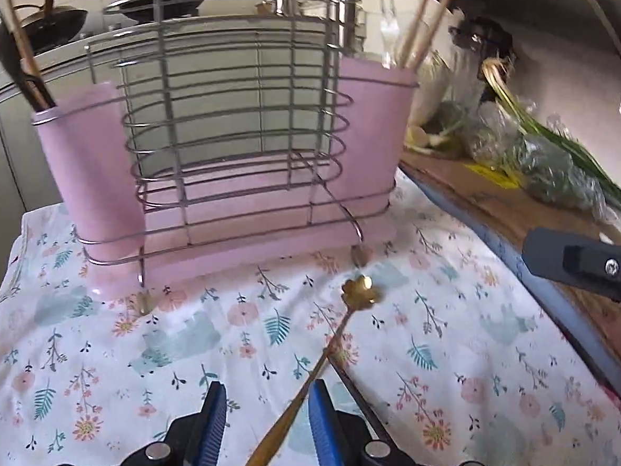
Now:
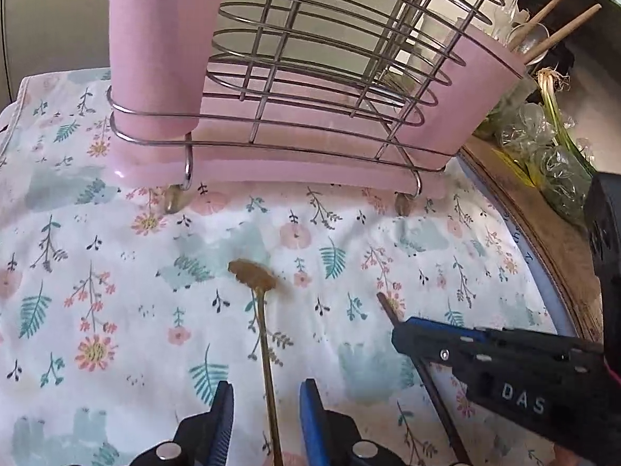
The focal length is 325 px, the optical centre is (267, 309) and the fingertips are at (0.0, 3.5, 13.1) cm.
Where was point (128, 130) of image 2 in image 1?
[95, 255]
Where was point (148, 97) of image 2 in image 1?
[98, 229]
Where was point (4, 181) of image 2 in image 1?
[18, 305]
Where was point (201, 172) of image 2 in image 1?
[153, 279]
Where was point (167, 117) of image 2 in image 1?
[118, 240]
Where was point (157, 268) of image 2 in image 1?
[129, 361]
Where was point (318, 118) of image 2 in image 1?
[239, 205]
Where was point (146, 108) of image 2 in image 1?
[100, 238]
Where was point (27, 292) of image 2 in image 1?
[38, 387]
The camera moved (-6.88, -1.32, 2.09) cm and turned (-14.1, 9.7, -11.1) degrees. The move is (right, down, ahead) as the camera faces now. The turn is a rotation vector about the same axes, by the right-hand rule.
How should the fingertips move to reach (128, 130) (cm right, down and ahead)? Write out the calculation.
Same point in image 1: (95, 255)
Lens distortion: large, but it has little effect on this depth
Corrected for the turn = (95, 255) rotated by (14.1, -9.7, 11.1) degrees = (21, 109)
Parallax in x = 21 - 128 = -107 px
Pixels from centre = 21 - 267 = -246 px
Depth = (focal length * move right - pixels from centre * move ahead) / parallax = (325 * (-6.88) - (-246) * 2.09) / (-107) = (-2236 - (-514.14)) / (-107) = -1721.86 / (-107) = 16.1 cm
Right of the camera ≈ -8.3 cm
Down from the camera ≈ -10.8 cm
Offset = (right, down, depth) - fingertips = (-8.3, -10.8, 16.1) - (0.0, 3.5, 13.1) = (-8.3, -14.3, 3.0) cm
Between the fingers? no
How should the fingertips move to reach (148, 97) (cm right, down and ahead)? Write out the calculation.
Same point in image 1: (98, 229)
Lens distortion: large, but it has little effect on this depth
Corrected for the turn = (98, 229) rotated by (14.1, -9.7, 11.1) degrees = (27, 74)
Parallax in x = 27 - 148 = -121 px
Pixels from centre = 27 - 267 = -240 px
Depth = (focal length * move right - pixels from centre * move ahead) / parallax = (325 * (-6.88) - (-240) * 2.09) / (-121) = (-2236 - (-501.6)) / (-121) = -1734.4 / (-121) = 14.3 cm
Right of the camera ≈ -6.7 cm
Down from the camera ≈ -11.7 cm
Offset = (right, down, depth) - fingertips = (-6.7, -11.7, 14.3) - (0.0, 3.5, 13.1) = (-6.7, -15.2, 1.2) cm
Between the fingers? no
